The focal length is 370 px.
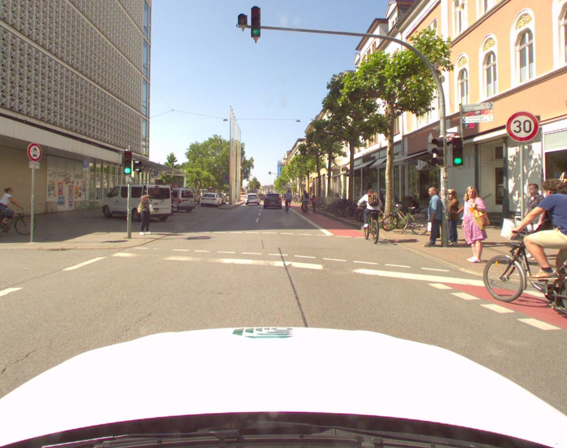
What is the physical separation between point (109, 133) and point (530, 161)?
91.8ft

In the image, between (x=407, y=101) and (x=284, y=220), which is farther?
(x=284, y=220)

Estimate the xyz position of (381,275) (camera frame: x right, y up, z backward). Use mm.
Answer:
(1758, -896, -7032)

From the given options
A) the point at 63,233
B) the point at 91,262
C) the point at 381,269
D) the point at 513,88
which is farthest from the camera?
the point at 513,88

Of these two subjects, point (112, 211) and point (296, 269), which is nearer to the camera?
point (296, 269)

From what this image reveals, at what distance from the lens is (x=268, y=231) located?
14.7 metres

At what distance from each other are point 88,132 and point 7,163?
752 centimetres

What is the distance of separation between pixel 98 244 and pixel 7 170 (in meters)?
12.1

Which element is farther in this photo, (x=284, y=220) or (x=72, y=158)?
(x=72, y=158)

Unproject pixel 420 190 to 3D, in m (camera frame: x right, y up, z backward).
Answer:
(9.66, 2.49, -27.13)

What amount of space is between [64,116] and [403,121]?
2333 centimetres

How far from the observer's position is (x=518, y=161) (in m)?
15.9

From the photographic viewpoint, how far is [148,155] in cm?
3884

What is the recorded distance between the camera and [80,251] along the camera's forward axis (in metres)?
10.1

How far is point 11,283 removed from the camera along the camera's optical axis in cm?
622

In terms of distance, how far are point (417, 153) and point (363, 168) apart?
551 inches

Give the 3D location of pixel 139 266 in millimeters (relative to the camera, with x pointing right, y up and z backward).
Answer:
(-3051, -865, -7675)

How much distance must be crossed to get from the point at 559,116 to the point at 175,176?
47.4 m

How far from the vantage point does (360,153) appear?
130 feet

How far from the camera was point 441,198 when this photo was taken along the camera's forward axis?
11.2 meters

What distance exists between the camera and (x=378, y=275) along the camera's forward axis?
23.2 ft

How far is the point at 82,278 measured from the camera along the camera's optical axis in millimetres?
6699

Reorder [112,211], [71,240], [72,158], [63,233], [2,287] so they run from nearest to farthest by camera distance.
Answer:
[2,287] < [71,240] < [63,233] < [112,211] < [72,158]
